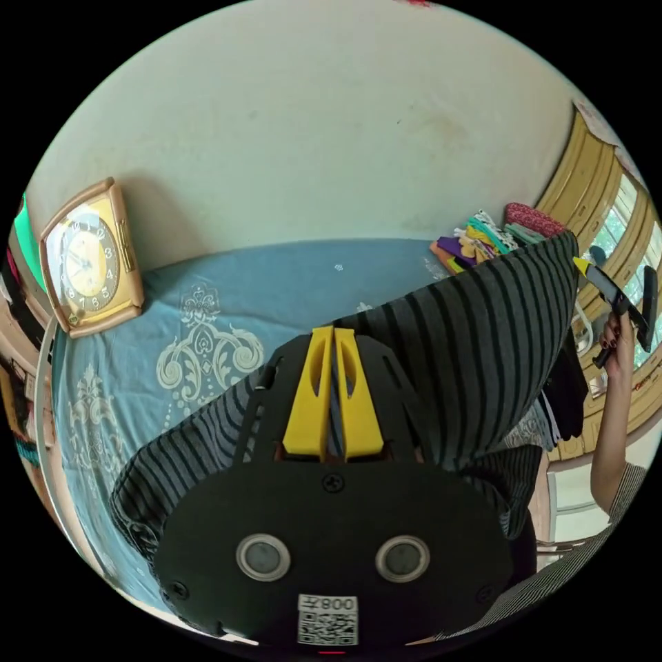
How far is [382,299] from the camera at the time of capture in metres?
0.634

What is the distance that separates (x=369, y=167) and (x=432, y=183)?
32.6cm

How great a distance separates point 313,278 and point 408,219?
572mm

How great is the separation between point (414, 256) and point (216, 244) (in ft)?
2.768

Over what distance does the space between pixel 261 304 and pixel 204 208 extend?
38.5 cm

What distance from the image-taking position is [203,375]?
16.49 inches

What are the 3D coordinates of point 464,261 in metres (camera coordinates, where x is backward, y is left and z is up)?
(-0.726, -0.603, 0.347)

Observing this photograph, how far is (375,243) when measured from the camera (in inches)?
31.37

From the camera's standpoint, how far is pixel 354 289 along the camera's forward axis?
24.87 inches

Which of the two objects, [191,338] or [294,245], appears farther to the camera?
[294,245]

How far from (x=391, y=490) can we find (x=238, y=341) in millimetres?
509

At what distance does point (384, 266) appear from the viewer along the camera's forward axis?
0.725 m

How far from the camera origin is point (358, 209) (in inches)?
26.40

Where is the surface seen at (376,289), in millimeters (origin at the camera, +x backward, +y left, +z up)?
(-652, -153, 163)

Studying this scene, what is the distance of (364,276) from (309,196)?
0.349 meters

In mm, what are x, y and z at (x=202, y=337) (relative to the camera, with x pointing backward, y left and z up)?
(-462, 358, -2)

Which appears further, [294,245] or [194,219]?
[294,245]

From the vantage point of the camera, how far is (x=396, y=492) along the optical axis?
0.145 ft

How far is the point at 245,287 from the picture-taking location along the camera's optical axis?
55.9 centimetres

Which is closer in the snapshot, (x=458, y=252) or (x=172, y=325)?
(x=172, y=325)

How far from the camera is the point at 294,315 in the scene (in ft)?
1.785
